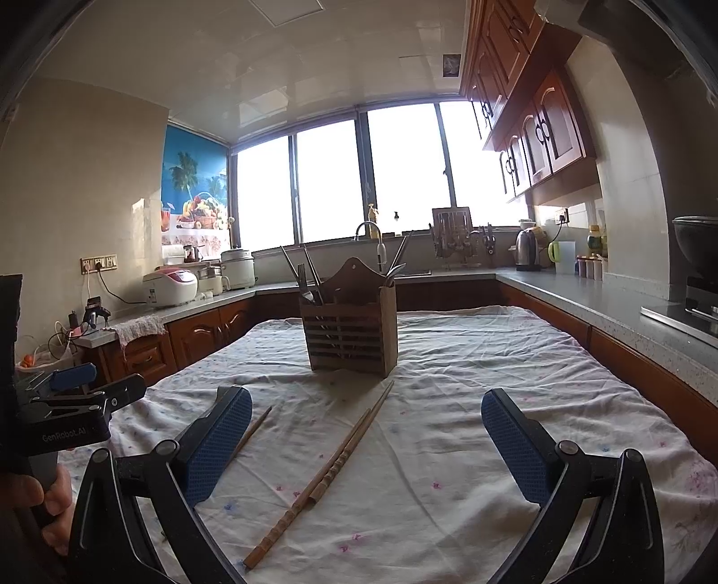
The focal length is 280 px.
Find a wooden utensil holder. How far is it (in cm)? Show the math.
Pixel: (352, 337)
Edge pixels: (305, 337), (397, 330)
Size in the image = √((397 - 305)² + (337 - 330)²) = 92 px
True size ≈ 15.5 cm
Depth = focal length · true size / size in the image = 280 · 15.5 / 92 = 47.2 cm
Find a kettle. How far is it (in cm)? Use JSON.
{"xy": [527, 246], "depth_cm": 128.5}
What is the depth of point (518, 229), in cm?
176.6
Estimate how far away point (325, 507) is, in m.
0.175
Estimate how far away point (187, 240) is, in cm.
182.4
